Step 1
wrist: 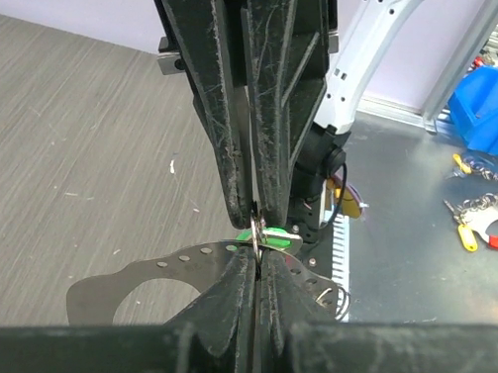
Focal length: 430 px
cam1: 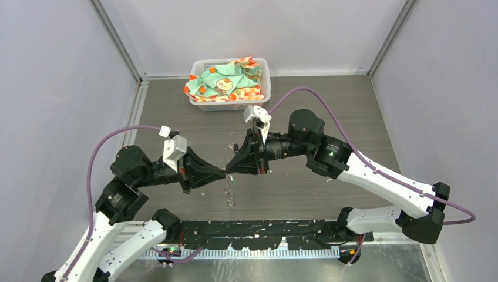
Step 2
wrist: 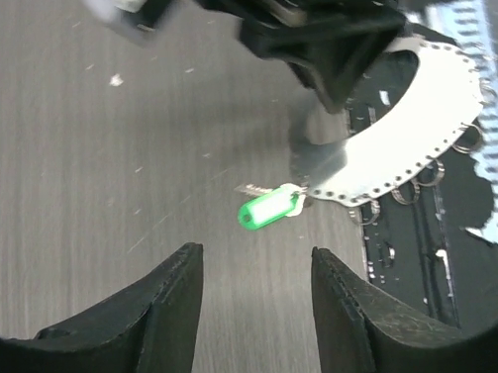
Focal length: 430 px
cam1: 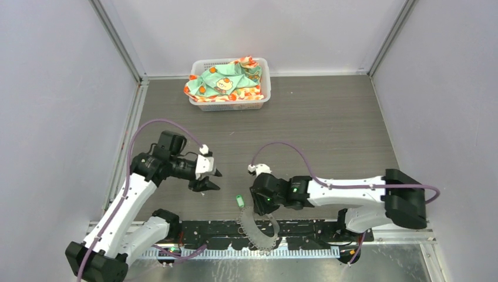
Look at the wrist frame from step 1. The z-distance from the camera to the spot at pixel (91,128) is 68 cm.
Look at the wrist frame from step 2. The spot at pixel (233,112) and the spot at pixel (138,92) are 8 cm apart.
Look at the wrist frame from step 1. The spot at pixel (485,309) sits 58 cm from the camera.
